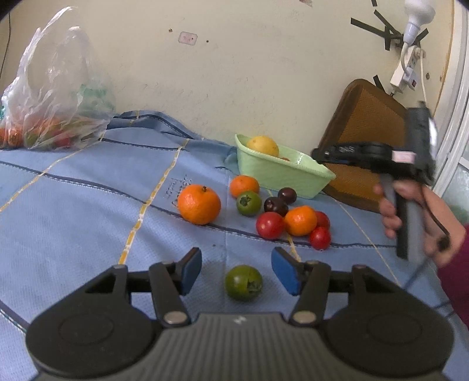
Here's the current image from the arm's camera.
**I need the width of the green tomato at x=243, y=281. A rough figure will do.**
26 mm

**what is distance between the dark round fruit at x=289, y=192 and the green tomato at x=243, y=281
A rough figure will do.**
186 mm

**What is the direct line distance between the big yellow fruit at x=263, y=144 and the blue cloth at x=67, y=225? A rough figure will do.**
331 mm

